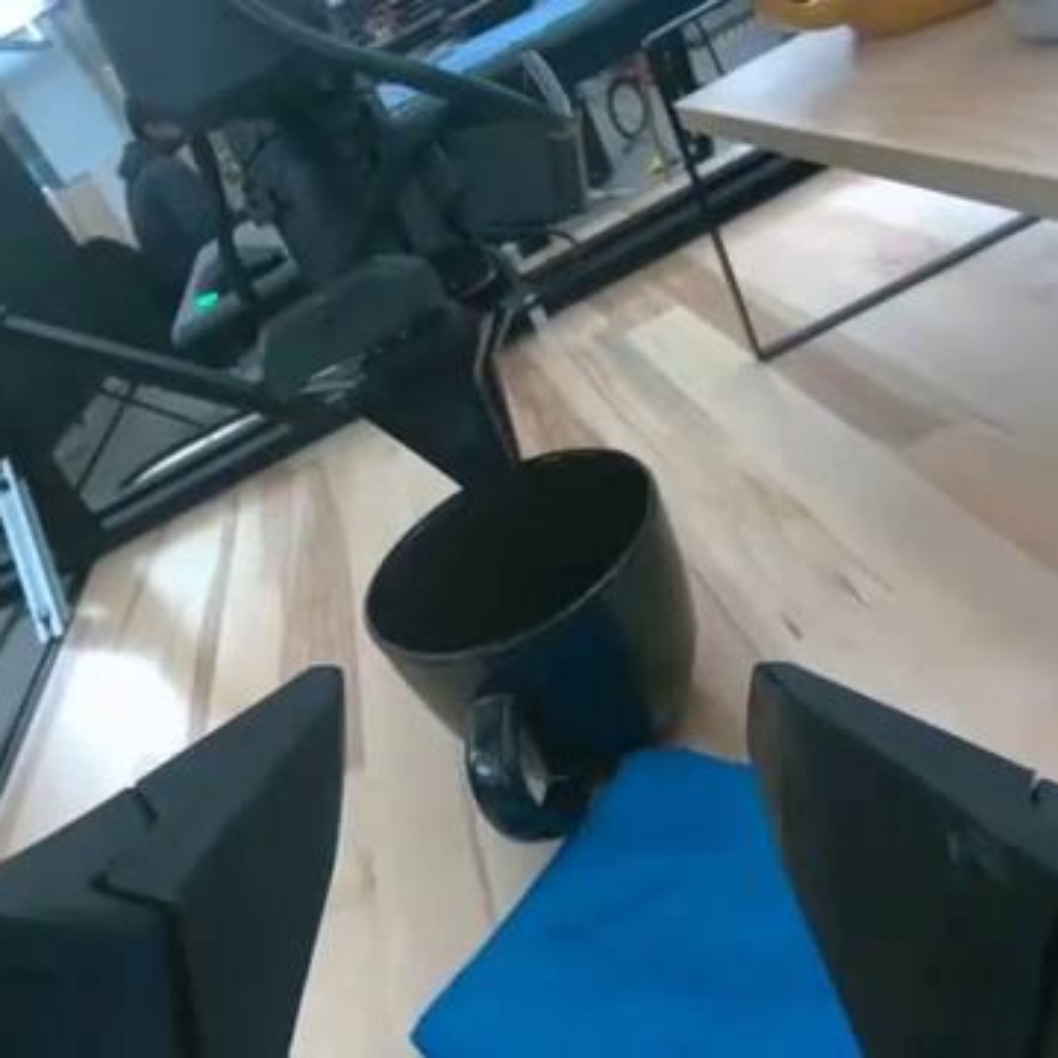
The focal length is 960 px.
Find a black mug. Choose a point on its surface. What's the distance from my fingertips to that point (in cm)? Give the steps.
Where the fingertips would meet: pixel (546, 693), depth ≈ 10.9 cm
Black mug: pixel (527, 592), depth ≈ 38.5 cm
Forward = object depth − fingertip depth = 38.5 − 10.9 = 27.6 cm
Right of the fingertips ≈ 1.9 cm
Down from the fingertips ≈ 0.6 cm
Total distance = √(forward² + right² + down²) = √(27.6² + 1.9² + 0.6²) = 27.7 cm
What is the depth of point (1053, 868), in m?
0.060
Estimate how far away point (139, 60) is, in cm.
26.0
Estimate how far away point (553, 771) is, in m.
0.322
